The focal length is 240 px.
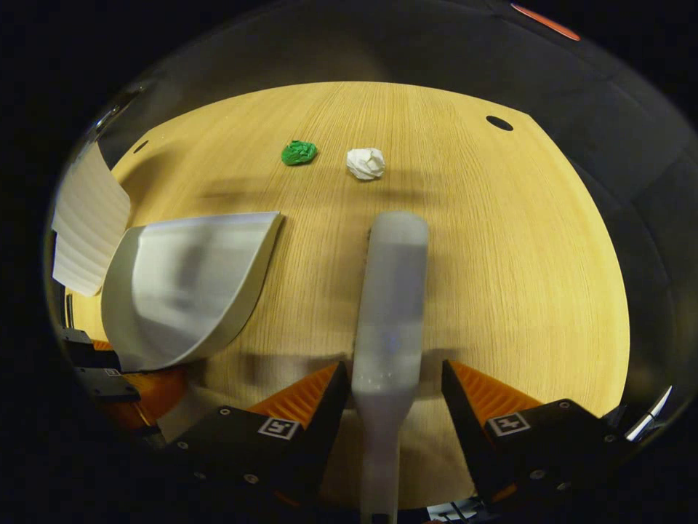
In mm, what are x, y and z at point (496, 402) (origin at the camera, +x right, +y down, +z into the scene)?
(67, 77, 75)

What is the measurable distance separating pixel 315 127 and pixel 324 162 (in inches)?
3.51

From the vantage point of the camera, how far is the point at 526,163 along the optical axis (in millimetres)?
229

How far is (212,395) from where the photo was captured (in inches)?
5.44

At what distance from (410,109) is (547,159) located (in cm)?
24.3

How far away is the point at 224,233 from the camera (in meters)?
0.196

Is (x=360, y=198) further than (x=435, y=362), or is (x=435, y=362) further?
(x=360, y=198)

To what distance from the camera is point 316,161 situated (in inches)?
9.01

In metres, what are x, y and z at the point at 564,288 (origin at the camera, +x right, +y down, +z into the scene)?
(0.212, 0.029, 0.156)

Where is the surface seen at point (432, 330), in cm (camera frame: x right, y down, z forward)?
(5.9, 5.7, 15.5)

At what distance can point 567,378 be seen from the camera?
118 millimetres

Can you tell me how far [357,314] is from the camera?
0.532 ft

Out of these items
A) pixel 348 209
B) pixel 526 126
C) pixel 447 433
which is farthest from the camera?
pixel 526 126

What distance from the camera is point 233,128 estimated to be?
28.6 centimetres

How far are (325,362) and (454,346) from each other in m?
0.095

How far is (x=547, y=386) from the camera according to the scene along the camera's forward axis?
11.9cm

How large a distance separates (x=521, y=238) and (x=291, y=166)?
0.830ft

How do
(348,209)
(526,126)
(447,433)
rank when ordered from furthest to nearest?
1. (526,126)
2. (348,209)
3. (447,433)

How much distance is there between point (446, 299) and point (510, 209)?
138mm

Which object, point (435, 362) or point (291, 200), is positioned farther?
point (291, 200)

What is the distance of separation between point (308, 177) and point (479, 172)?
0.620 feet

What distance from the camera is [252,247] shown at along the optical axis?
187mm

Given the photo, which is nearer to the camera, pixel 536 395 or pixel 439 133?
pixel 536 395
